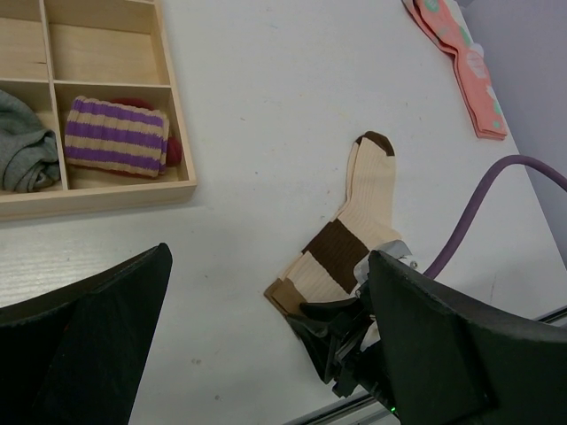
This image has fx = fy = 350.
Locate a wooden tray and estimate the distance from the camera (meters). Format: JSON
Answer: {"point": [98, 202], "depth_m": 0.321}
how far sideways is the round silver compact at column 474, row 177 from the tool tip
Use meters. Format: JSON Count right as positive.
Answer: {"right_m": null}
